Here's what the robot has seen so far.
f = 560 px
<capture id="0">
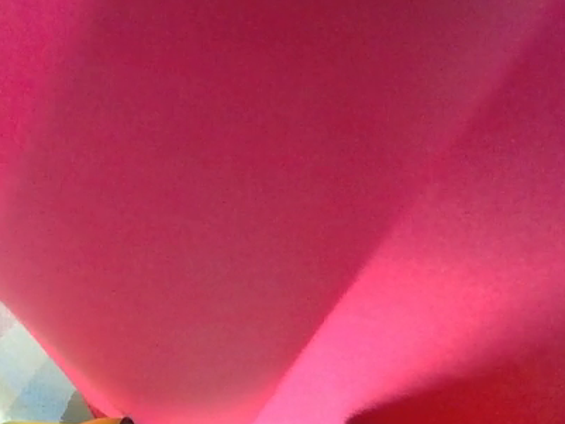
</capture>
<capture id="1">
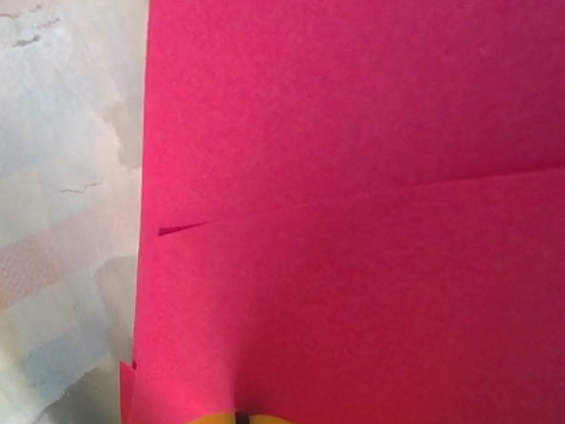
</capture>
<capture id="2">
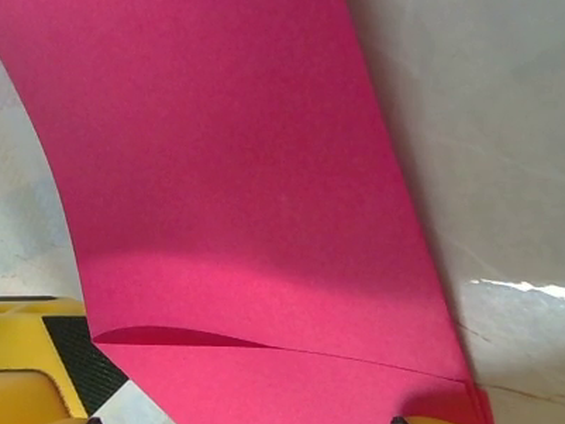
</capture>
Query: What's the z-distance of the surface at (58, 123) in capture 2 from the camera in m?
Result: 0.123 m.
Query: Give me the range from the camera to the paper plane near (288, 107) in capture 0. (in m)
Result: 0.050 m.
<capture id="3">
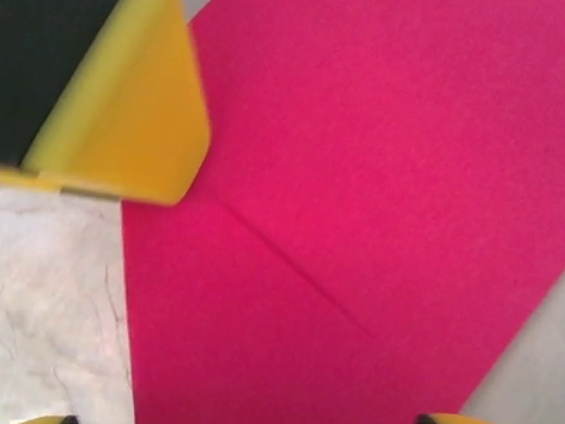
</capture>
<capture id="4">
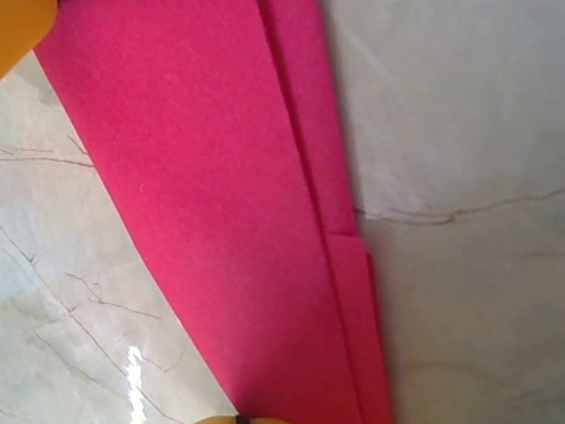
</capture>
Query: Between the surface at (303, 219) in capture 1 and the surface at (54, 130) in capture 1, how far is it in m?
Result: 0.057 m.
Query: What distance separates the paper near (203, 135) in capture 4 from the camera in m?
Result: 0.074 m.
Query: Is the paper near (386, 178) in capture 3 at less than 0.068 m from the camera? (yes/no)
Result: No.
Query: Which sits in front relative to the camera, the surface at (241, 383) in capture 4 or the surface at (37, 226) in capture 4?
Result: The surface at (241, 383) in capture 4.
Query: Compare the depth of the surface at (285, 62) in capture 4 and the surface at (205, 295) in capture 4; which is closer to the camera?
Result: The surface at (285, 62) in capture 4.
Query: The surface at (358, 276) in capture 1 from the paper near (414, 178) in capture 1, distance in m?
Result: 0.014 m.
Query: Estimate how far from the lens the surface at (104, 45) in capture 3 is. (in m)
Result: 0.071 m.
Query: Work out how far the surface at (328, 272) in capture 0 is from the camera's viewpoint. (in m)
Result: 0.063 m.
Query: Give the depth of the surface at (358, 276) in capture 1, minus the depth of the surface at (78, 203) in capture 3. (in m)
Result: -0.097 m.
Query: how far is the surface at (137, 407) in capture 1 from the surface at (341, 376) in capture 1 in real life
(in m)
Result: 0.059 m.
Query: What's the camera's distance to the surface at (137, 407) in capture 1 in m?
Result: 0.111 m.
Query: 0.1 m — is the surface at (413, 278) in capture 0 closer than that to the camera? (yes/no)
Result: Yes.
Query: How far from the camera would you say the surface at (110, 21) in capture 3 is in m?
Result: 0.071 m.
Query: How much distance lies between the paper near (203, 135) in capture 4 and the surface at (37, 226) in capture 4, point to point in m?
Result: 0.057 m.
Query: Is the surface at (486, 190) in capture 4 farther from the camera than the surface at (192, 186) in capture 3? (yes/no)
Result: No.
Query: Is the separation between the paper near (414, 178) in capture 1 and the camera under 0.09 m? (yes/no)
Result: Yes.
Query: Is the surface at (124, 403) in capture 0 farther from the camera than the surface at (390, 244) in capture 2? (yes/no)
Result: Yes.
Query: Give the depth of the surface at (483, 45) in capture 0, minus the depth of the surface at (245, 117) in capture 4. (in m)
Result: -0.027 m.
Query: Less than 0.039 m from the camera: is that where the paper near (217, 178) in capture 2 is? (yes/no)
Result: No.
